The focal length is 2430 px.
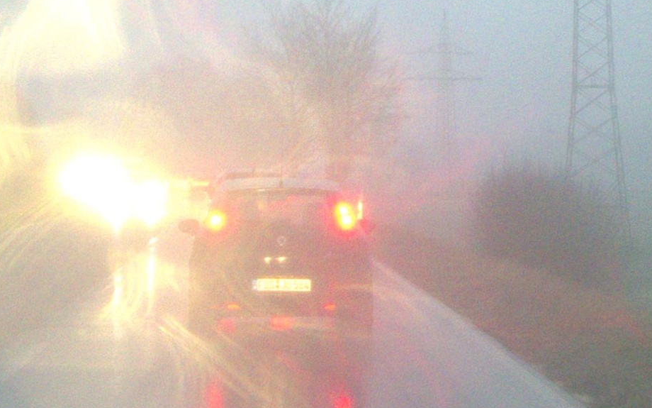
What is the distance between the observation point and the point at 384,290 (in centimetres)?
2080

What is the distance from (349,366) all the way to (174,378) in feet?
4.89

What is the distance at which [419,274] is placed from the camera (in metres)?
20.9

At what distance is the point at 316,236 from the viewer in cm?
2073

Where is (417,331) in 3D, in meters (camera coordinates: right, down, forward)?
(0.78, 1.08, 20.75)

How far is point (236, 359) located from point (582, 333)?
3.25 meters

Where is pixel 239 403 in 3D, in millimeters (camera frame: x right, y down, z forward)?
(-740, 1689, 20745)

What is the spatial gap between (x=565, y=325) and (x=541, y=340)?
25.3 inches

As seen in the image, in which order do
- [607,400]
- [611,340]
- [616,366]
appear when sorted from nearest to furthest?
[607,400], [616,366], [611,340]

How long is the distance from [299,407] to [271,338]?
63cm

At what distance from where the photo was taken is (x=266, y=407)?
67.9ft

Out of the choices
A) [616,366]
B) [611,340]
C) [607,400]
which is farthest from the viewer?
[611,340]

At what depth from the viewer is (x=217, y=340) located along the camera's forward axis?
20791 mm

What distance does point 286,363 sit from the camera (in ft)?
68.1

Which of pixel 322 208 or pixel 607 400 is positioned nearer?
pixel 607 400

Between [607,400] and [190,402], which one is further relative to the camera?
[190,402]

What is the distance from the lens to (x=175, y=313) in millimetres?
20831

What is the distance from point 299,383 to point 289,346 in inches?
12.9

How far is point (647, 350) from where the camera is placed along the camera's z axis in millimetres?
19156

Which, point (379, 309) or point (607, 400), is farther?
point (379, 309)

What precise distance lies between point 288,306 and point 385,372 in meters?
1.00

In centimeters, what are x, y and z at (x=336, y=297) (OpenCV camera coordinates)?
(9, 79, 2074)

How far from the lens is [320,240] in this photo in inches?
816
